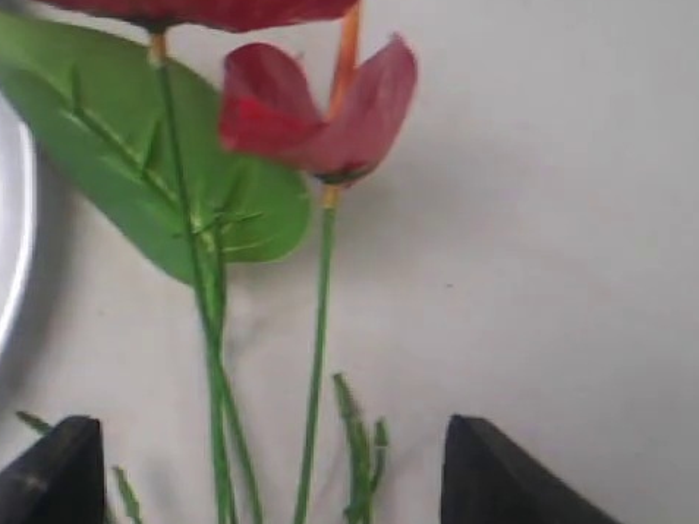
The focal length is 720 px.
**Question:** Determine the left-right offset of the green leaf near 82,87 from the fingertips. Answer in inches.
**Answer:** left 1.9

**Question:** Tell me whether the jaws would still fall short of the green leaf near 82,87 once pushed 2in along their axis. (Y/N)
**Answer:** Y.

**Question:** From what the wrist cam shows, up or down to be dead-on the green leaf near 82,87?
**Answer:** up

